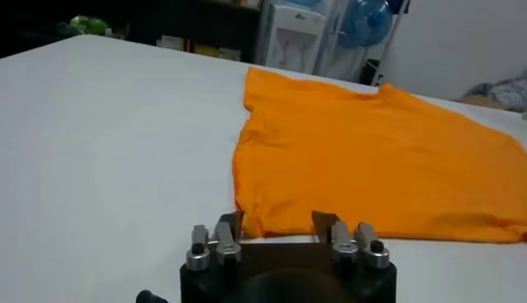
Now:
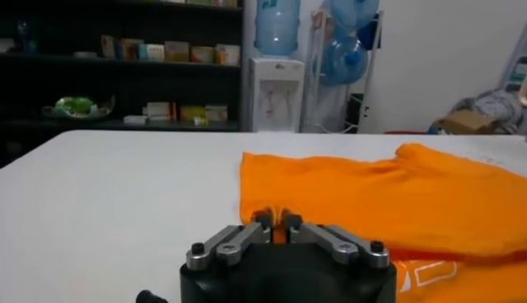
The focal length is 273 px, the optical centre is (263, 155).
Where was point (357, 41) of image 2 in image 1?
[385, 2]
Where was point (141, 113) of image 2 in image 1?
[154, 45]
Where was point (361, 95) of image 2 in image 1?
[378, 62]
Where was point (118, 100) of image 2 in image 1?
[133, 28]
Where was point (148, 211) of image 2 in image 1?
[157, 102]
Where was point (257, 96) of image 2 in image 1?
[272, 45]
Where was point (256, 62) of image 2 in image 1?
[277, 7]
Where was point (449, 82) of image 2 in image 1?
[471, 63]
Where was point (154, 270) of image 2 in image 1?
[158, 139]
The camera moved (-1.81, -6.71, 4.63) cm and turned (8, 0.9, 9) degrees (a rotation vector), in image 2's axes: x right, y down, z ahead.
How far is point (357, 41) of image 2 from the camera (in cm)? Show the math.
Same point in image 1: (385, 2)
Lens distortion: small
With the camera's turn undone = (385, 2) rotated by (-8, -0.9, -9) degrees = (351, 34)
Disparity in y = 34 − 41 = -7 px, too small to triangulate
Depth ≈ 162.5 cm
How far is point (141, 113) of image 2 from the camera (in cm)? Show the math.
Same point in image 1: (154, 45)
Lens distortion: small
With the camera's turn undone = (154, 45) rotated by (-8, -0.9, -9) degrees = (141, 104)
Disparity in y = 104 − 113 = -9 px, too small to triangulate
Depth ≈ 184.4 cm
